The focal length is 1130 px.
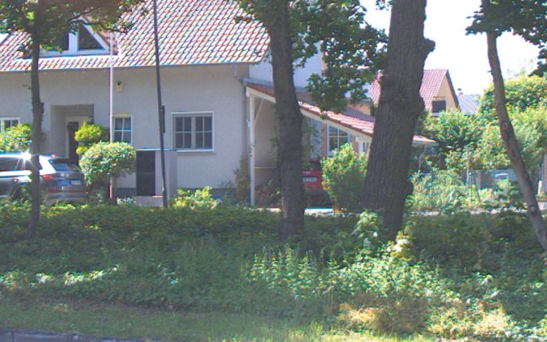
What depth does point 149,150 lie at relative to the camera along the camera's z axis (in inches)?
1300

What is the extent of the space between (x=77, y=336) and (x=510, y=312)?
3885 millimetres

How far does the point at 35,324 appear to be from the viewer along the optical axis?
1084cm

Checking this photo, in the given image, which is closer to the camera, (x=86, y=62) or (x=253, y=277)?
(x=253, y=277)

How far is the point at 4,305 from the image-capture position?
12.3 metres

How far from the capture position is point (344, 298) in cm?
1047

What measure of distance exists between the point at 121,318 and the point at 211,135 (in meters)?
24.1

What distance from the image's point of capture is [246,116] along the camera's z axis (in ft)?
114

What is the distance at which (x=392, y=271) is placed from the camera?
12044 millimetres

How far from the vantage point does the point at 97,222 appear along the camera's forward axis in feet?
67.8

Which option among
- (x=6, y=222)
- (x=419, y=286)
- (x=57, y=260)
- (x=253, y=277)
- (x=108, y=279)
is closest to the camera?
(x=419, y=286)

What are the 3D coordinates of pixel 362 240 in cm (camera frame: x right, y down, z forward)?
(111, 82, 1409)

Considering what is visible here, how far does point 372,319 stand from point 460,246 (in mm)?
4127

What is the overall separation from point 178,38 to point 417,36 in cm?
2151

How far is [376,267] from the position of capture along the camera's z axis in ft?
38.1

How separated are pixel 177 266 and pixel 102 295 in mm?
1433

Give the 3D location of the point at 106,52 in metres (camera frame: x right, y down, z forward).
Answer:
(-5.41, -3.67, 36.71)

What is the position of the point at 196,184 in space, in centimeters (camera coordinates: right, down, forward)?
(-243, 39, 3551)

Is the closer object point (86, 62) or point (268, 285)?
point (268, 285)

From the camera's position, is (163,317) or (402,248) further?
(402,248)

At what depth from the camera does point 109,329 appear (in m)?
10.4

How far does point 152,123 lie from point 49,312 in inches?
970

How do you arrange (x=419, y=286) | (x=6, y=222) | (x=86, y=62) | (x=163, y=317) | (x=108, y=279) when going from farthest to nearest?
(x=86, y=62) → (x=6, y=222) → (x=108, y=279) → (x=163, y=317) → (x=419, y=286)
